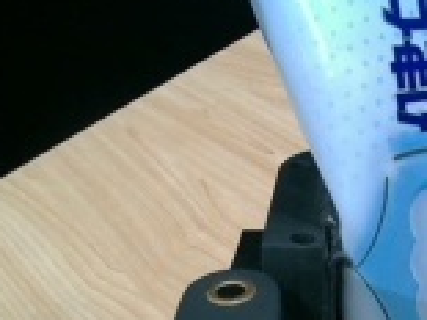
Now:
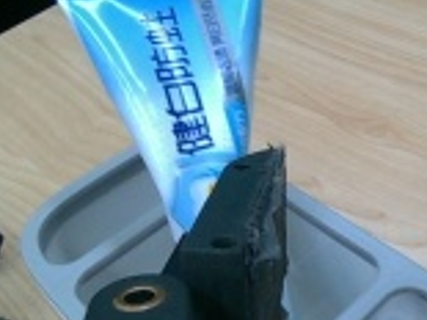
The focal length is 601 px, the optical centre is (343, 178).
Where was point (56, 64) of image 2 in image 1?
[150, 164]
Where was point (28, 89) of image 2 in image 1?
[124, 191]
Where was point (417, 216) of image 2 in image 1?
out of view
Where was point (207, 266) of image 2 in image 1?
on the gripper
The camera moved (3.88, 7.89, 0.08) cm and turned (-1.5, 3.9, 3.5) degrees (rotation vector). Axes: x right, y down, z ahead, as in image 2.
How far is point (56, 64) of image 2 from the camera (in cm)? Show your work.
Same point in image 1: (150, 164)
Lens distortion: small
Without the rotation = (150, 164) rotated by (1.5, -3.9, -3.5) degrees = (103, 161)
Shift in y = 161 − 64 = 97 px
Pixels from centre = 161 − 178 = -17 px
Depth = (focal length × move down − pixels from centre × move ahead) / shift = (601 × 7.89 − (-17) × 0.08) / 97 = (4741.89 − (-1.36)) / 97 = 4743.25 / 97 = 48.9 cm
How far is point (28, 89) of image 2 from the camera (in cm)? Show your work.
Same point in image 1: (124, 191)
Lens distortion: small
Without the rotation = (124, 191) rotated by (1.5, -3.9, -3.5) degrees = (77, 190)
Shift in y = 190 − 89 = 101 px
Pixels from centre = 190 − 178 = 12 px
Depth = (focal length × move down − pixels from centre × move ahead) / shift = (601 × 7.89 − 12 × 0.08) / 101 = (4741.89 − 0.96) / 101 = 4740.93 / 101 = 46.9 cm
